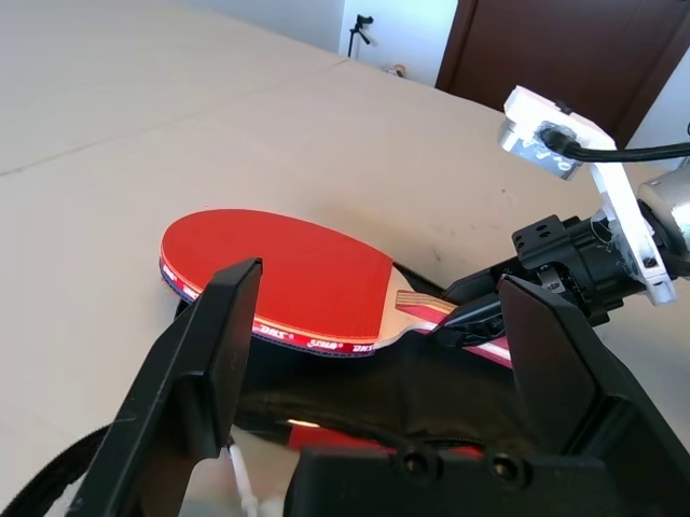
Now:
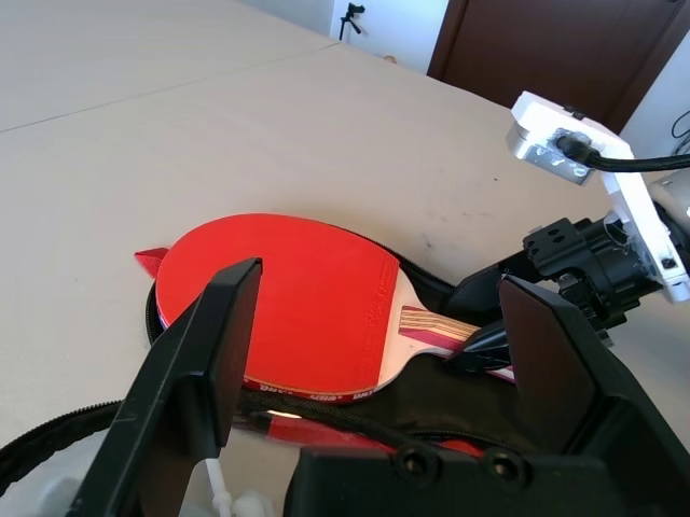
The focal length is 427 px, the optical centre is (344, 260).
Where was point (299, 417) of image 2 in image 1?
[317, 425]
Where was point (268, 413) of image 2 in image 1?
[289, 422]
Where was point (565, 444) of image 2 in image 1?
on the gripper
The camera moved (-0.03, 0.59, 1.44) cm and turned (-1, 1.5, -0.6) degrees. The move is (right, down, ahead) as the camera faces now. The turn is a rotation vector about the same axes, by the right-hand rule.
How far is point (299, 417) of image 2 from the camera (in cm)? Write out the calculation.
Same point in image 1: (317, 425)
Lens distortion: small
With the camera's turn undone = (317, 425) rotated by (1, -1.5, 0.6) degrees = (304, 416)
Parallax in x = 304 - 299 = 5 px, too small to triangulate
Depth by eye: about 22.6 cm
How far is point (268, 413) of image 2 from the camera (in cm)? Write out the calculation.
Same point in image 1: (289, 422)
Lens distortion: small
With the camera's turn undone = (289, 422) rotated by (1, -1.5, 0.6) degrees = (276, 413)
Parallax in x = 276 - 268 = 8 px, too small to triangulate
Depth by eye: about 22.6 cm
